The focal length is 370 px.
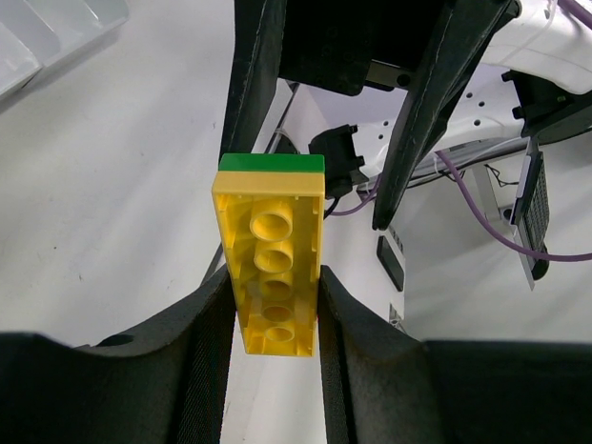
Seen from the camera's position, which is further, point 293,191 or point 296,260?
point 296,260

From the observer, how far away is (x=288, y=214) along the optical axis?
103mm

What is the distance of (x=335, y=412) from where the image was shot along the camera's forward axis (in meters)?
0.084

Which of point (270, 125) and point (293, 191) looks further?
point (270, 125)

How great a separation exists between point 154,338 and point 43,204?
27.9 centimetres

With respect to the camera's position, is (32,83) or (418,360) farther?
(32,83)

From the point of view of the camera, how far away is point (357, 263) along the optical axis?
0.803 m

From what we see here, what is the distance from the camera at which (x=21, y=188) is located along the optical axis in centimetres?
28.1

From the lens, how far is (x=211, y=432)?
0.099 m

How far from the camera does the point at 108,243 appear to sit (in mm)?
330

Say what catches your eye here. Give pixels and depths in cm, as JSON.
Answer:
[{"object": "yellow brick", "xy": [271, 272], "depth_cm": 12.0}]

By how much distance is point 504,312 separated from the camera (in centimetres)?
137.1

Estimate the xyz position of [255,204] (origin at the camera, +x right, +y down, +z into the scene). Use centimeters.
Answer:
(-1.1, -0.5, 10.3)

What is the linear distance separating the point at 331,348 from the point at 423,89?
79mm

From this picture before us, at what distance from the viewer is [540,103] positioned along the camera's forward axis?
0.396m

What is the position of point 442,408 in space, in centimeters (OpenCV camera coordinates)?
(1.3, 1.7, 3.3)

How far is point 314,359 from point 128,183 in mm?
387

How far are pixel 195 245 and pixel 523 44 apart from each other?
1.189ft
